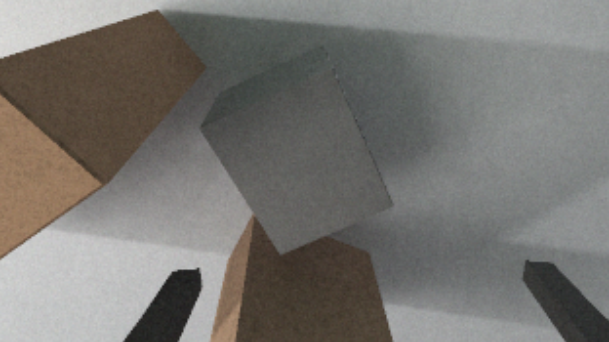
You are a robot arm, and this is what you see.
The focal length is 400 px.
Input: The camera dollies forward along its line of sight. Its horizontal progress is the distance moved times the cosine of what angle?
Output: Roughly 62 degrees.
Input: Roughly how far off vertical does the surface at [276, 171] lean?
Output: Roughly 90 degrees.
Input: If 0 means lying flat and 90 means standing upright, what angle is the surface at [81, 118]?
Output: Roughly 90 degrees.
